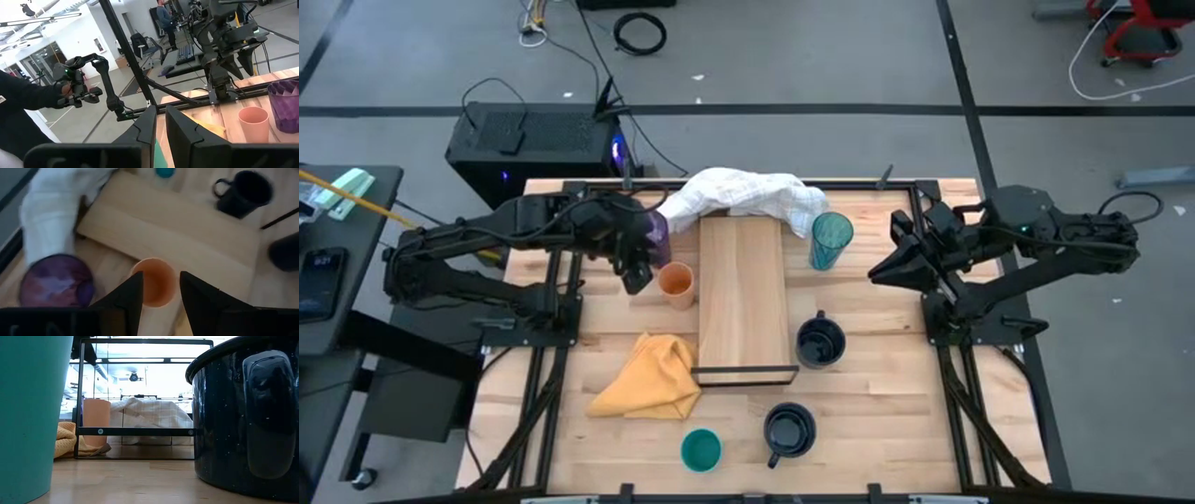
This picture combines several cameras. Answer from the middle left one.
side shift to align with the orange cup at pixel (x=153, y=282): 0.5 cm left
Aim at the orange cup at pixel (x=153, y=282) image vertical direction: Down
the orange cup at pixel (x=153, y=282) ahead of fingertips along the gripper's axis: 17.3 cm
